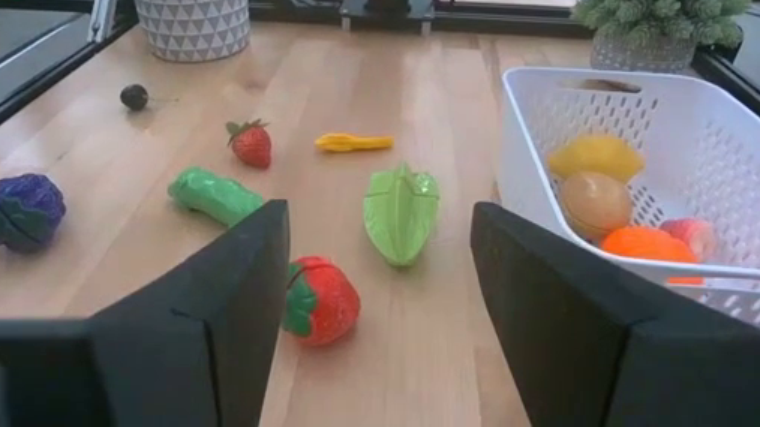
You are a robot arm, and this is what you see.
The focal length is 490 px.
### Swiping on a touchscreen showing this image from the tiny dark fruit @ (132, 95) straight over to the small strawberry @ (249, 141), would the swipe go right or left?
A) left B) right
B

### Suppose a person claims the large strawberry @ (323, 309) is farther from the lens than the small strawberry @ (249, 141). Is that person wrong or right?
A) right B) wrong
B

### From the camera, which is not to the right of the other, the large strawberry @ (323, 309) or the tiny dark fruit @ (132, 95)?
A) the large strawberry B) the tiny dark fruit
B

